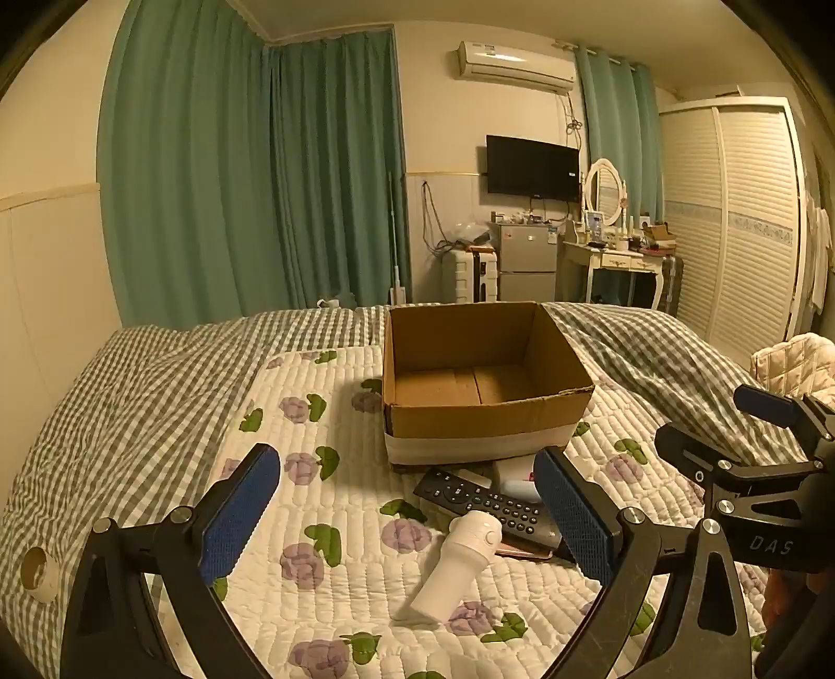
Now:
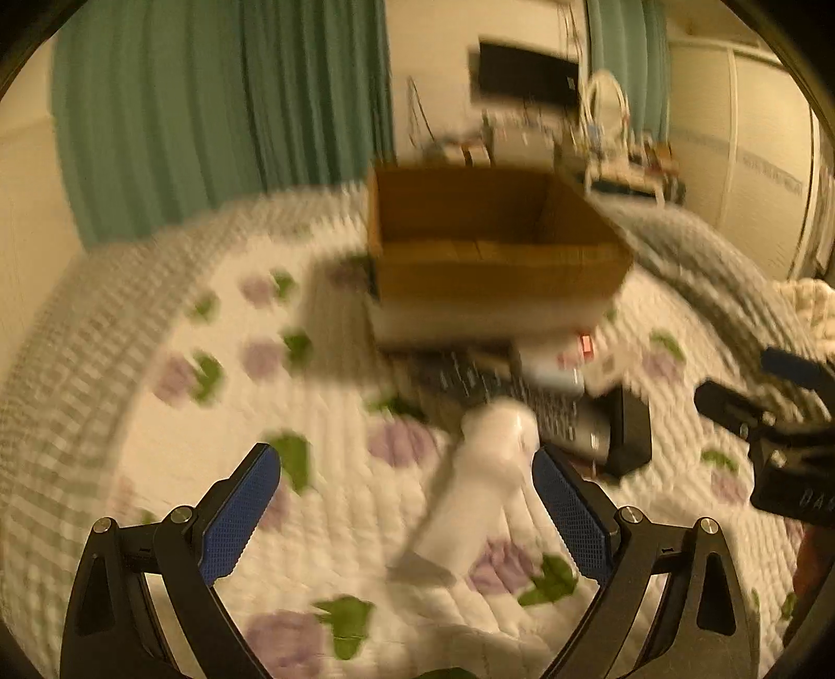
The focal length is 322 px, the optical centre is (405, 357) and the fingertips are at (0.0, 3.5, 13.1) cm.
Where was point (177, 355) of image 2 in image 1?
[230, 456]
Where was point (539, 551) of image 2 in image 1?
[501, 610]
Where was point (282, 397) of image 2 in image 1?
[317, 498]
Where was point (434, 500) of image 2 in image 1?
[427, 575]
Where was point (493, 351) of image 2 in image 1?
[480, 466]
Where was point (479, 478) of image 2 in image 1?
[457, 559]
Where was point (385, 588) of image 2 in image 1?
[389, 630]
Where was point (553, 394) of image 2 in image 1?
[520, 502]
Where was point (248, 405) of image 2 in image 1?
[292, 503]
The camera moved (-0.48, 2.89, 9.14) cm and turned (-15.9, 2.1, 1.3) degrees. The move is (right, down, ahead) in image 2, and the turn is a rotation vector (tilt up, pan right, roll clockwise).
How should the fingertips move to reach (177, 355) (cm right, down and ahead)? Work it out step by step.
In image 1: (230, 456)
Lens distortion: too large to triangulate
Depth ≈ 21.2 cm
Right of the camera ≈ -18.4 cm
Down from the camera ≈ -0.1 cm
Offset = (right, down, depth) − fingertips = (-18.4, -0.1, 21.2) − (0.0, 3.5, 13.1) = (-18.4, -3.6, 8.1) cm
Is that point where the fingertips would close? no
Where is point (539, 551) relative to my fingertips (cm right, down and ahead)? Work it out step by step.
In image 1: (501, 610)
Lens distortion: too large to triangulate
Depth ≈ 15.5 cm
Right of the camera ≈ 8.0 cm
Down from the camera ≈ 11.6 cm
Offset = (right, down, depth) − fingertips = (8.0, 11.6, 15.5) − (0.0, 3.5, 13.1) = (8.0, 8.1, 2.4) cm
Is that point where the fingertips would close? no
